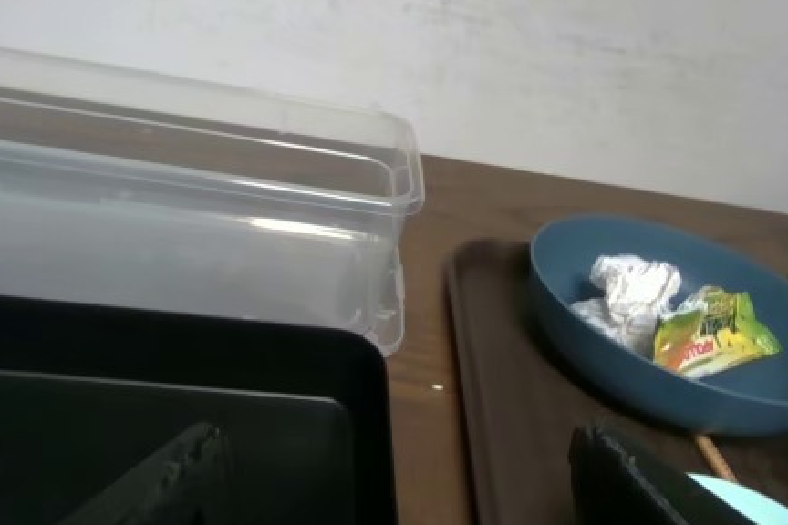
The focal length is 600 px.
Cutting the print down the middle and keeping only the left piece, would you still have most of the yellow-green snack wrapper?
No
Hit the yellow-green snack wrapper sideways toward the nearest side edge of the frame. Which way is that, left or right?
Right
